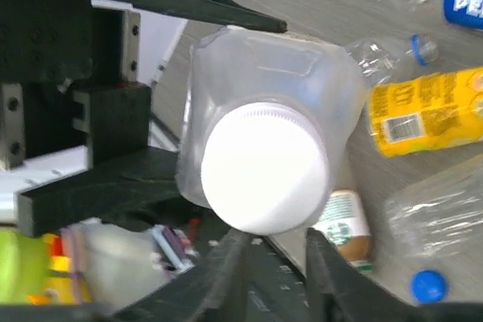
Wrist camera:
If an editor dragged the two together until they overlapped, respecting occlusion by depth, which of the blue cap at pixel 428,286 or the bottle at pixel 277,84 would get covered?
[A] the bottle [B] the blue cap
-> [B]
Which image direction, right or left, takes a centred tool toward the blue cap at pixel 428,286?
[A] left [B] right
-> [B]
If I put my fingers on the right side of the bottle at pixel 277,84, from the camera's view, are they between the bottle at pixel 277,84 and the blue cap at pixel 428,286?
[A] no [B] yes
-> [B]
